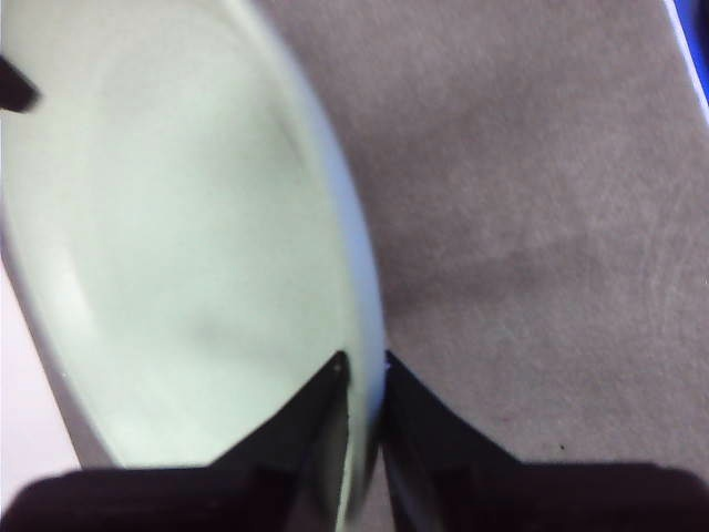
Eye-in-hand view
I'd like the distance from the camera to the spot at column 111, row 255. About 208mm
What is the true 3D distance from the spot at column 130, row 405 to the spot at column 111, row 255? About 64mm
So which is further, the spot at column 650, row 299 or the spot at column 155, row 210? The spot at column 650, row 299
